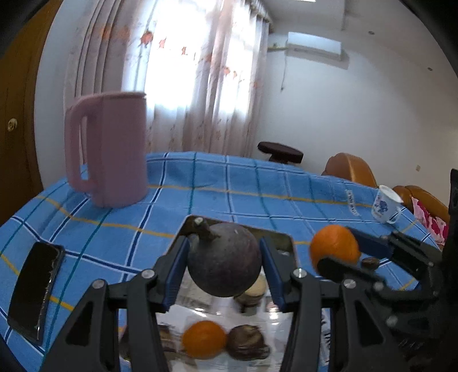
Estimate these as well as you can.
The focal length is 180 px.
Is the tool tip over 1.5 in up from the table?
Yes.
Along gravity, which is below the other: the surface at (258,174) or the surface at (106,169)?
The surface at (258,174).
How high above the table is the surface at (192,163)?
Approx. 1.7 in.
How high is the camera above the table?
Approx. 7.2 in.
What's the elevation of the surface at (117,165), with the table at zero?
Approx. 3.0 in.
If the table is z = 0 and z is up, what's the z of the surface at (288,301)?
Approx. 4.7 in.
